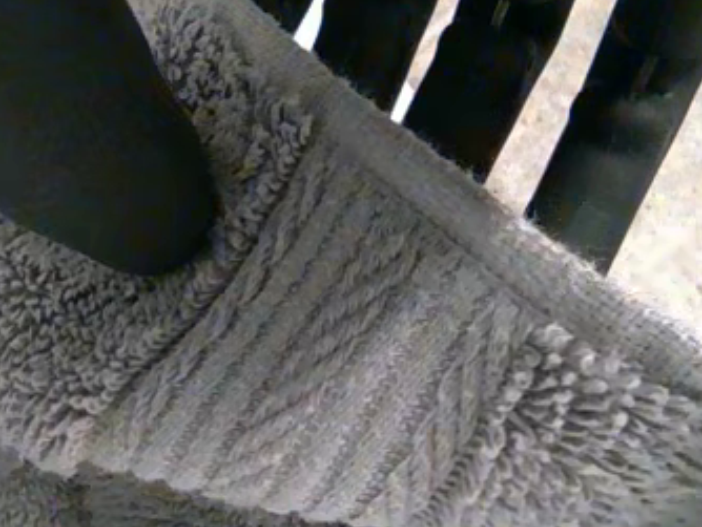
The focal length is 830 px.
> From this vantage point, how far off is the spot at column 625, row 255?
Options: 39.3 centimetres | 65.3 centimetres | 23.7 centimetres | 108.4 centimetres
65.3 centimetres
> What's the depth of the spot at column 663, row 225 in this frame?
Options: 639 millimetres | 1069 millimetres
639 millimetres
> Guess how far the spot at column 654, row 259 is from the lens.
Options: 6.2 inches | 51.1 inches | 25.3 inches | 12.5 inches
25.3 inches
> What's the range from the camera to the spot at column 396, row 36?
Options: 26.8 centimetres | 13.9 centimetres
13.9 centimetres
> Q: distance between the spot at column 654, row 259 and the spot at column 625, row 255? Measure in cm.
2.1 centimetres
